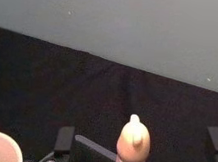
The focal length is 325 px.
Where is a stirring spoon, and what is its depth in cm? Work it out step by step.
Location: (132, 159)
Endpoints: (116, 158), (145, 160)
Size in the image = √((145 − 116)² + (160 − 158)²) = 29 px
Physical size ≈ 1.5 cm
Distance = focal length × physical size / size in the image = 325 × 1.5 / 29 = 16.8 cm
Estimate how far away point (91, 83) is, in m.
0.516
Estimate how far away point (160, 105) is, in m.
0.444
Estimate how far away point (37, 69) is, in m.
0.580
